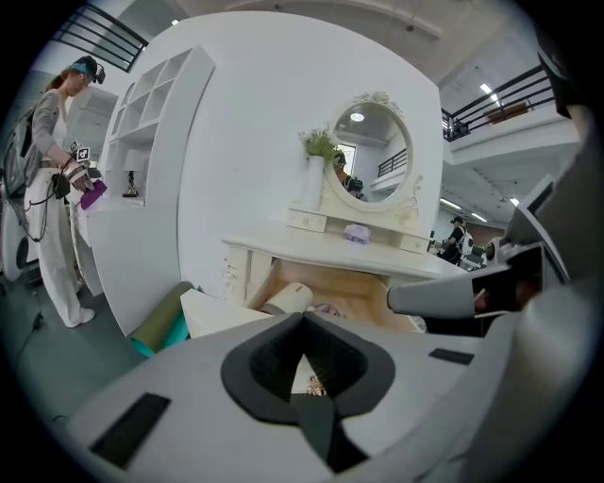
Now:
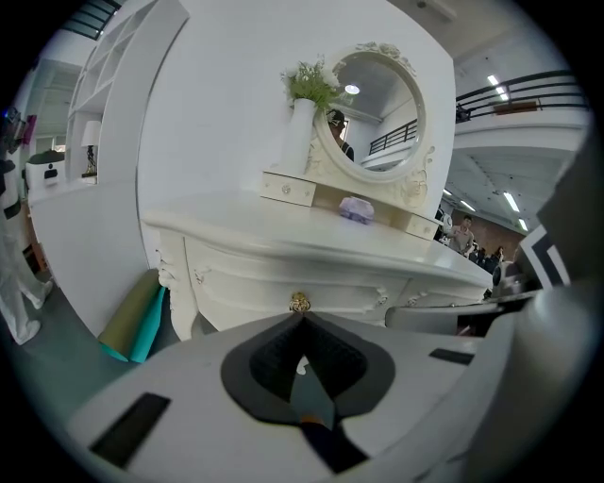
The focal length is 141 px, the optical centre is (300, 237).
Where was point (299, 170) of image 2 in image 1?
[314, 206]
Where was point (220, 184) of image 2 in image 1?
[253, 215]
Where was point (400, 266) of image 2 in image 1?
[377, 267]
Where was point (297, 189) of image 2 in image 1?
[313, 220]
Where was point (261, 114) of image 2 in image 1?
[284, 163]
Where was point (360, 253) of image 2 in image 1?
[350, 259]
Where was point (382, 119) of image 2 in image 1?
[387, 142]
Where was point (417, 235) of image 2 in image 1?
[410, 250]
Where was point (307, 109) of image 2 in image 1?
[318, 163]
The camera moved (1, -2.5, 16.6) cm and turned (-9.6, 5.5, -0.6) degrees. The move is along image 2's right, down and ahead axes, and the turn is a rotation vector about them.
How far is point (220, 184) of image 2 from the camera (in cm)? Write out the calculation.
Match in image 1: (253, 215)
Lens distortion: too large to triangulate
Estimated depth: about 52.3 cm
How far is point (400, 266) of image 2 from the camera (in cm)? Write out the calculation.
Match in image 1: (377, 267)
Lens distortion: too large to triangulate
Estimated depth: about 18.9 cm
